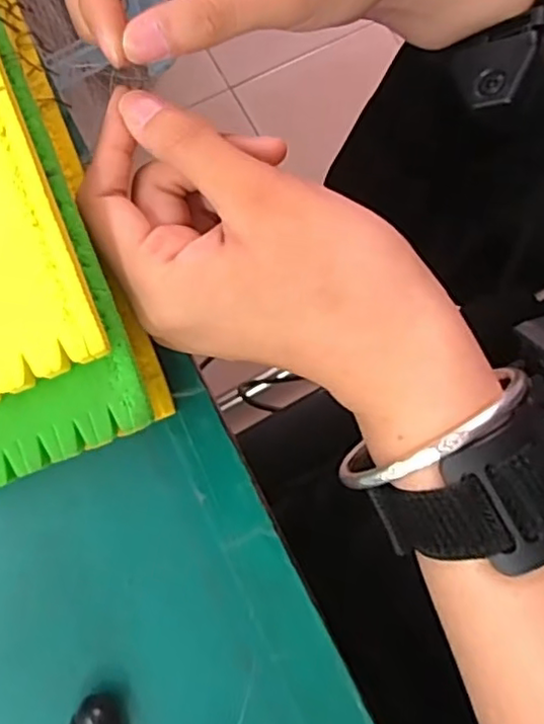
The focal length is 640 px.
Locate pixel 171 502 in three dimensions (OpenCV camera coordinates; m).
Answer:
(-0.036, 0.046, 0.230)

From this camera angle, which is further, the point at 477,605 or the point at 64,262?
the point at 477,605

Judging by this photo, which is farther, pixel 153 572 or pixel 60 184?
pixel 153 572

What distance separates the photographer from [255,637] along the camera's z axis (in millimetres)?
231

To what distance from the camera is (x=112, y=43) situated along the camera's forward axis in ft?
0.64

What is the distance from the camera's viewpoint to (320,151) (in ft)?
1.88

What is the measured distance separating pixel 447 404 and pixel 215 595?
99 mm

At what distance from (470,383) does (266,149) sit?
0.10 meters

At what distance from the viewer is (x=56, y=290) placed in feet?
0.58

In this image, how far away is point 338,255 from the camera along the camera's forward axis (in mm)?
201

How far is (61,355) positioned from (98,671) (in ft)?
0.36

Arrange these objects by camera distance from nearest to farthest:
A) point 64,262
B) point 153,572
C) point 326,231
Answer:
1. point 64,262
2. point 326,231
3. point 153,572

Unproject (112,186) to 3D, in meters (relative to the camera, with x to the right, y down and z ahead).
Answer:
(-0.055, -0.061, 0.207)

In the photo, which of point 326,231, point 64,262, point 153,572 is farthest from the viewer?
point 153,572

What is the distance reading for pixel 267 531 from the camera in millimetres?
235

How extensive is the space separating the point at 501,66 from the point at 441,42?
0.142ft

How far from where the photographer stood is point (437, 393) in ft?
0.67

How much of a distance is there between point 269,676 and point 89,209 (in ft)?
0.53

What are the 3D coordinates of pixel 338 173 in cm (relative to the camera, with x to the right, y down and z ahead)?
(5.8, -17.4, 57.5)

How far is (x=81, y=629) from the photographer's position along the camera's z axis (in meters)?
0.23

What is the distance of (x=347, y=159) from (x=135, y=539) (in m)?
0.43

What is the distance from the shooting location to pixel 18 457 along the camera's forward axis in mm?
187
